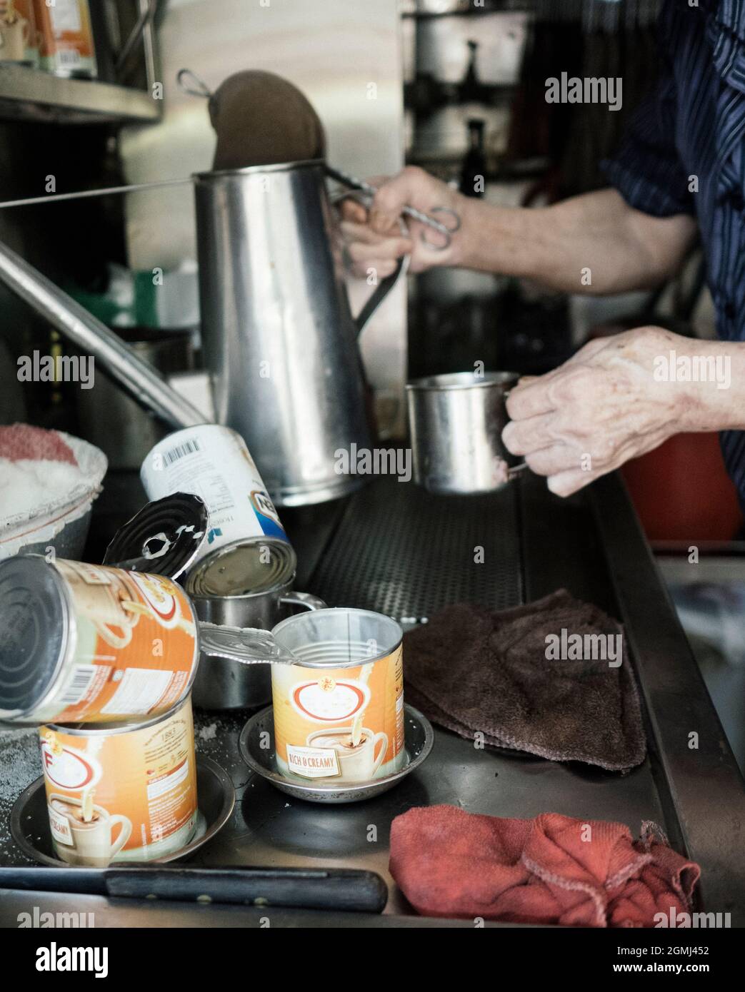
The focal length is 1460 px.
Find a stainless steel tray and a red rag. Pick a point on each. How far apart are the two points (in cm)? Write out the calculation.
Stainless steel tray: at (332, 791), depth ≈ 78.6 cm
Red rag: at (536, 868), depth ≈ 71.4 cm
Gap in the image plane ≈ 10.5 cm
Depth gap = 78.6 - 71.4 = 7.2 cm
Distance = √(gap in the image plane² + depth gap²) = √(10.5² + 7.2²) = 12.7 cm
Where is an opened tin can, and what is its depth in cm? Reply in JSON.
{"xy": [338, 696], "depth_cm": 76.7}
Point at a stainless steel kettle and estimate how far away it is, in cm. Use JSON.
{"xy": [281, 327], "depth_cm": 109.2}
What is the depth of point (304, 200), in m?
1.08
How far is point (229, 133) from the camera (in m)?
1.16
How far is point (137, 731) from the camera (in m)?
0.71
